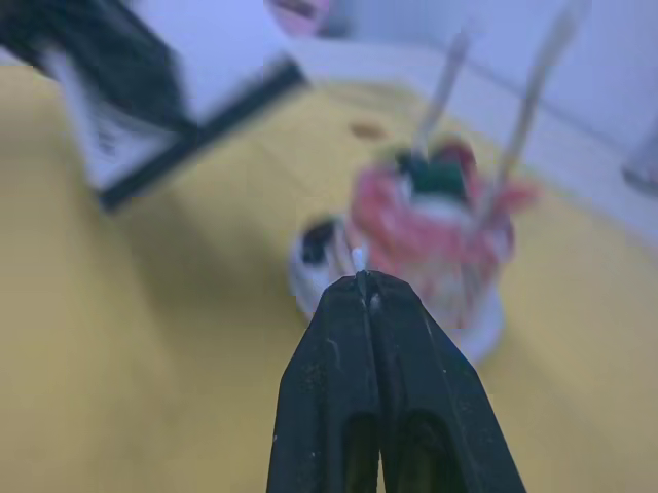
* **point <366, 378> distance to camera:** 6.2 cm
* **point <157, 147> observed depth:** 12.7 cm
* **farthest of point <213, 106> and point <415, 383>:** point <213, 106>
